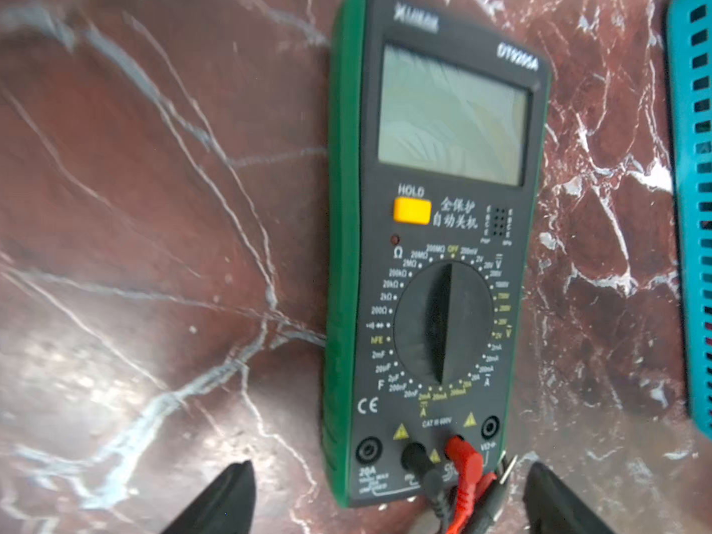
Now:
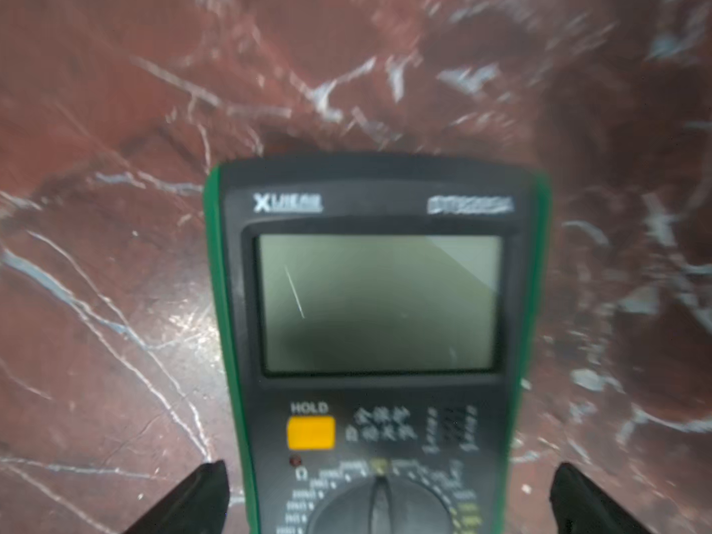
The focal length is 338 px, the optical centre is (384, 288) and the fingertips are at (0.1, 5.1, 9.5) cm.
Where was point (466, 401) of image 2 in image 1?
[507, 205]
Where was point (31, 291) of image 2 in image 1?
[111, 78]
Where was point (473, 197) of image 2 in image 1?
[520, 51]
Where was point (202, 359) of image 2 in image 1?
[281, 182]
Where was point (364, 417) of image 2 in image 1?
[447, 206]
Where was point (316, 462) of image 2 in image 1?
[410, 243]
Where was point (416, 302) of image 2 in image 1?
[481, 125]
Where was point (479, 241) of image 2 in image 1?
[516, 92]
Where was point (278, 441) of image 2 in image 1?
[384, 219]
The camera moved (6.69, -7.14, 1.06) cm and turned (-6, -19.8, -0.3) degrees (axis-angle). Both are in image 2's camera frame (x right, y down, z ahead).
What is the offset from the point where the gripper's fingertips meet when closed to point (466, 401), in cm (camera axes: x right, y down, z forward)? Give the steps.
In image 1: (507, 205)
Lens distortion: small
Corrected for the turn = (507, 205) rotated by (6, 19.8, 0.3) degrees = (675, 143)
Shift in y = 143 - 401 = -258 px
Pixels from centre = 143 - 288 = -145 px
Depth = (focal length * move down - pixels from centre * move ahead) / shift = (338 * (-7.14) - (-145) * 1.06) / (-258) = (-2413.32 - (-153.7)) / (-258) = -2259.62 / (-258) = 8.8 cm
Right of the camera ≈ 2.1 cm
Down from the camera ≈ 2.7 cm
Offset = (right, down, depth) - fingertips = (2.1, 2.7, 8.8) - (0.1, 5.1, 9.5) = (2.0, -2.4, -0.7) cm
Between the fingers? no
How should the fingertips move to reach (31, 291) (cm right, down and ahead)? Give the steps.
In image 1: (111, 78)
Lens distortion: small
Corrected for the turn = (111, 78) rotated by (6, 19.8, 0.3) degrees = (257, 70)
Shift in x = 257 - 31 = 226 px
Pixels from centre = 257 - 384 = -127 px
Depth = (focal length * move right - pixels from centre * move ahead) / shift = (338 * 6.69 - (-127) * 1.06) / 226 = (2261.22 - (-134.62)) / 226 = 2395.84 / 226 = 10.6 cm
Right of the camera = (x - centre x) * depth / focal length = (31 - 384) * 10.6 / 338 = -11.1 cm
Down from the camera = (y - centre y) * depth / focal length = (291 - 288) * 10.6 / 338 = 0.1 cm
Offset = (right, down, depth) - fingertips = (-11.1, 0.1, 10.6) - (0.1, 5.1, 9.5) = (-11.2, -5.0, 1.1) cm
Between the fingers? no
